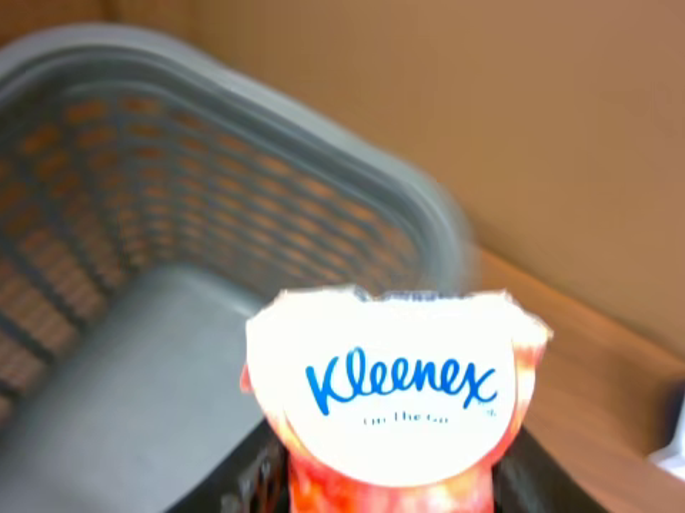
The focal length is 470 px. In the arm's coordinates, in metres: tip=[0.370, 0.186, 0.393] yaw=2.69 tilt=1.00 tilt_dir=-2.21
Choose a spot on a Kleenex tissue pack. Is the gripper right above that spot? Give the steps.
Kleenex tissue pack: at (398, 384)
Where the gripper would land: (388, 421)
Offset right in the picture: about -0.008 m, after correcting for the viewing angle (in raw pixels, the point is right of the landing spot)
Offset up in the picture: about -0.002 m
Picture right, in the arm's axes = (cos(yaw), sin(yaw)) = (cos(2.69), sin(2.69)) = (-0.900, 0.436)
Picture up, in the arm's axes = (-sin(yaw), cos(yaw)) = (-0.436, -0.900)
Move = offset right * picture right + offset up * picture up = -0.008 * (-0.900, 0.436) + (-0.002) * (-0.436, -0.900) = (0.008, -0.002) m
New position = tip + move = (0.370, 0.186) + (0.008, -0.002) = (0.378, 0.184) m
Length of the move = sqrt(0.008^2 + (-0.002)^2) = 0.008 m
Lined up (within 0.02 m)? 0.008 < 0.02, so yes
